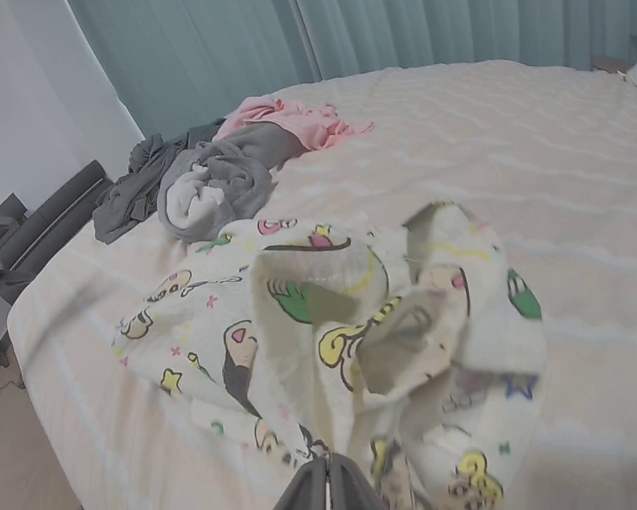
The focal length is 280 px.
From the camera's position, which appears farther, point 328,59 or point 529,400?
point 328,59

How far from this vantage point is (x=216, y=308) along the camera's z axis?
0.168 meters

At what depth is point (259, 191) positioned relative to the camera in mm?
401

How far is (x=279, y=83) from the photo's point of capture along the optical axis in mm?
1543

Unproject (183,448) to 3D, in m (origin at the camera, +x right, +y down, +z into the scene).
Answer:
(-0.097, 0.132, 0.158)

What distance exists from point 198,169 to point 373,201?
28.3cm

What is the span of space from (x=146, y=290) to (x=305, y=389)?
32.3cm

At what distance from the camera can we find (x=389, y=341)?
0.391 ft

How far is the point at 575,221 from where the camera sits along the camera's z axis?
0.211 meters

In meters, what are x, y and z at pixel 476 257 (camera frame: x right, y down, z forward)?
(0.087, -0.001, 0.145)

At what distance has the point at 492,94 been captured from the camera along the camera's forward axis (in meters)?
0.532

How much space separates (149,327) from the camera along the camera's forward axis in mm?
185

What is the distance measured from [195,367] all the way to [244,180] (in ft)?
0.996

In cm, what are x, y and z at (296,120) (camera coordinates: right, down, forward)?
(-3.8, -23.5, 48.7)

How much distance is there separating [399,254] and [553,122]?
47.4cm

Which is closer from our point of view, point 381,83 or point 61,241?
point 381,83

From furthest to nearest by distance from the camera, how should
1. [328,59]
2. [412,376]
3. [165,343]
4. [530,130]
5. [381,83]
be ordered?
[328,59] > [381,83] > [530,130] > [165,343] > [412,376]

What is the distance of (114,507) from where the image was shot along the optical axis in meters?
0.134

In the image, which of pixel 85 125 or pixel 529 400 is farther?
pixel 85 125

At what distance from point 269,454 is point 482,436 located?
12.6cm

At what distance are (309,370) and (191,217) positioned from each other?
31.0 centimetres

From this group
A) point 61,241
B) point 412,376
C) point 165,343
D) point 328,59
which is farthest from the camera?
point 61,241

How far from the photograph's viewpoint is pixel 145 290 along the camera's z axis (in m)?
0.337
